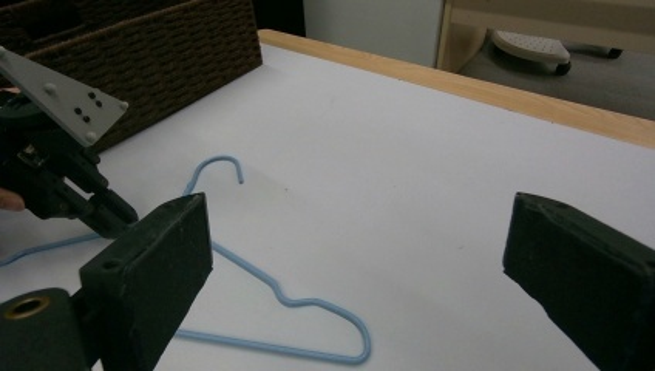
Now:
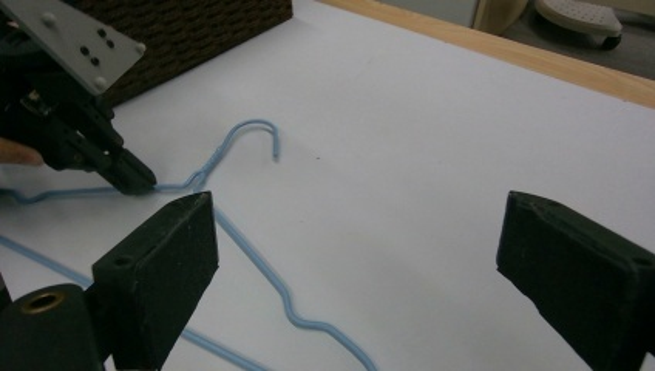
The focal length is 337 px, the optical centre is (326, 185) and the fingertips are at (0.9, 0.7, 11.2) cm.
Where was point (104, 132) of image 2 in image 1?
[90, 176]
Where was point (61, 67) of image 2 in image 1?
[57, 125]
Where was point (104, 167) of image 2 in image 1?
[86, 214]
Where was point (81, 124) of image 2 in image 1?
[69, 171]
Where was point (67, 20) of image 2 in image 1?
[64, 88]
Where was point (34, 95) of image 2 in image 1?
[30, 149]
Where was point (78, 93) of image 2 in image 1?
[69, 145]
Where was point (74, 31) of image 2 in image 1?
[70, 96]
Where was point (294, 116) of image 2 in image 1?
[263, 153]
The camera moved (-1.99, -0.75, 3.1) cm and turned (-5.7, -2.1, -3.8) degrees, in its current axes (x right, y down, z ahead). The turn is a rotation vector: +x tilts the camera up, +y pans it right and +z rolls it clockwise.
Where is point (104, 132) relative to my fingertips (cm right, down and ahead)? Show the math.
Match in image 1: (90, 176)
Lens distortion: small
Corrected for the turn = (90, 176) rotated by (5.7, 2.1, 3.8) degrees = (108, 128)
Disparity in x = 108 - 104 = 4 px, too small to triangulate
Depth ≈ 25.7 cm
Right of the camera ≈ -17.2 cm
Down from the camera ≈ -4.1 cm
From the fingertips = (right, down, depth) - fingertips = (-17.2, -4.1, 25.7) - (0.9, 0.7, 11.2) = (-18.1, -4.8, 14.5) cm
Would the fingertips close on that exact spot? no
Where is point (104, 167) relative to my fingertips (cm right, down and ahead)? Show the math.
Match in image 1: (86, 214)
Lens distortion: small
Corrected for the turn = (86, 214) rotated by (5.7, 2.1, 3.8) degrees = (104, 165)
Disparity in y = 165 - 167 = -2 px, too small to triangulate
Depth ≈ 26.3 cm
Right of the camera ≈ -17.6 cm
Down from the camera ≈ -1.4 cm
From the fingertips = (right, down, depth) - fingertips = (-17.6, -1.4, 26.3) - (0.9, 0.7, 11.2) = (-18.5, -2.1, 15.1) cm
Would the fingertips close on that exact spot? no
